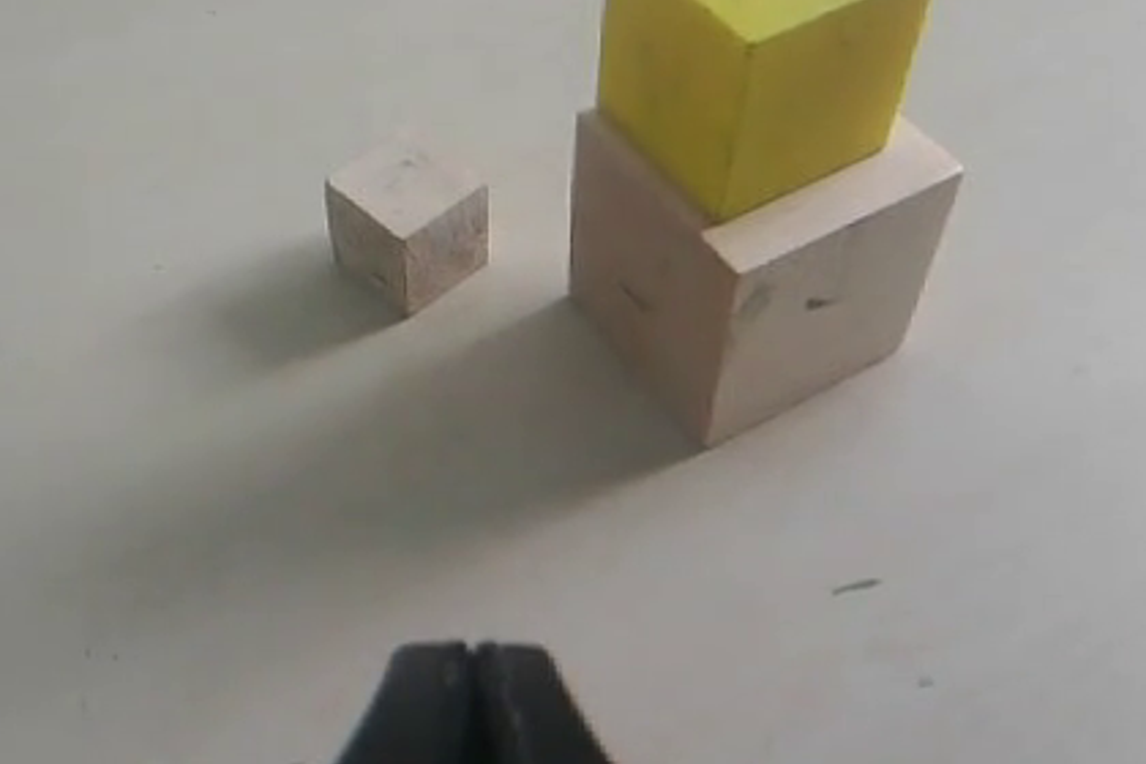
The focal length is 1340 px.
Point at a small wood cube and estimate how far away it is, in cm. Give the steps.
Position in the image: (405, 214)
Edges: (365, 157), (452, 286)
Size in the image = √((452 - 365)² + (286 - 157)²) = 156 px
Physical size ≈ 5.2 cm
Distance = focal length × physical size / size in the image = 1340 × 5.2 / 156 = 44.7 cm
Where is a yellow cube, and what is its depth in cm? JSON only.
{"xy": [762, 23], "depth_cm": 32.9}
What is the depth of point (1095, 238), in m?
0.474
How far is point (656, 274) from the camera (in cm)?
39.9
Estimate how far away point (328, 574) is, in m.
0.396
